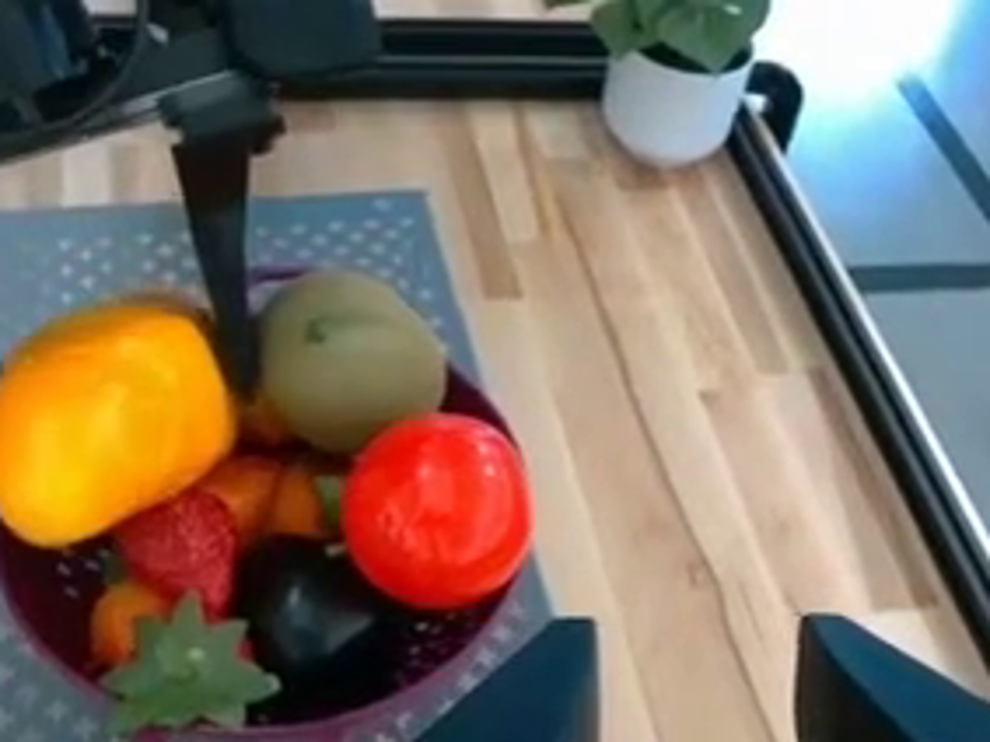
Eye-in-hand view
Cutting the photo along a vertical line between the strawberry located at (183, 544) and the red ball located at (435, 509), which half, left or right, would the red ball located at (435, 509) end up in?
Right.
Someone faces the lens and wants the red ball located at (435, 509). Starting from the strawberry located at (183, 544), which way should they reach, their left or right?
Left.
